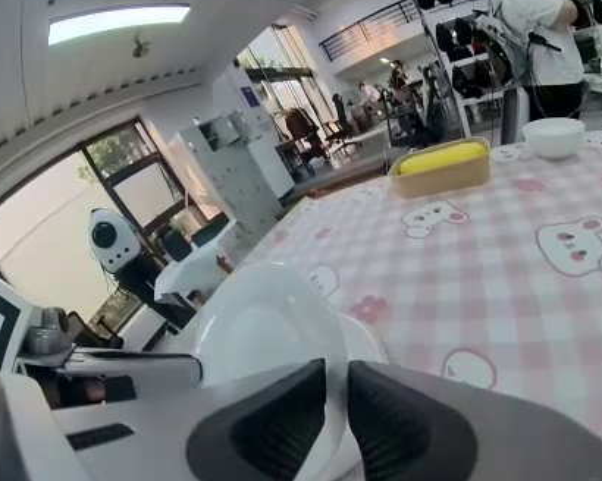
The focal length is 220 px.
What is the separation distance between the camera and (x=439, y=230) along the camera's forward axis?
23.5 cm

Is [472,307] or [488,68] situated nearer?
[472,307]

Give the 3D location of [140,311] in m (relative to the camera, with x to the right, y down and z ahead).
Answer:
(-2.278, 0.952, 2.751)

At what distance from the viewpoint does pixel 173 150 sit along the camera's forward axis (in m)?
2.93

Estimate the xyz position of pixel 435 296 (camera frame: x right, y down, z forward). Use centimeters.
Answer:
(11.7, 4.9, 16.9)

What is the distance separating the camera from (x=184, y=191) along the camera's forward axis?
3.38 metres

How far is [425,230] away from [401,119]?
2596 millimetres

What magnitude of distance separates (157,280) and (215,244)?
510mm

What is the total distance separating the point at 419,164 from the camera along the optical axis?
337 mm

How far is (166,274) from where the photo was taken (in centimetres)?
126.4

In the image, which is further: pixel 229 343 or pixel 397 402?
pixel 229 343

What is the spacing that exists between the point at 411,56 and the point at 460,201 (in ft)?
21.33

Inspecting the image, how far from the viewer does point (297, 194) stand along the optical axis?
3.73 meters

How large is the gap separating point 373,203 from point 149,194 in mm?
3602

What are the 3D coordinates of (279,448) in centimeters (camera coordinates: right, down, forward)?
(-1.1, 7.7, 6.5)

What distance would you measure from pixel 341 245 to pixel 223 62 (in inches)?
165.51

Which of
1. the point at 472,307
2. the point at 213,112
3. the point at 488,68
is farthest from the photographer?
the point at 213,112

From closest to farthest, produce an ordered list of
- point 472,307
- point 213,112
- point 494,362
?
point 494,362, point 472,307, point 213,112

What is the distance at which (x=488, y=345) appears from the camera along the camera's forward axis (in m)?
0.11

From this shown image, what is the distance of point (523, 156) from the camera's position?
25.0 cm

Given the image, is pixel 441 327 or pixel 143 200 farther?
pixel 143 200

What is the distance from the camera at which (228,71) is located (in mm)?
3774

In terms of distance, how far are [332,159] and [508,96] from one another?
13.398ft
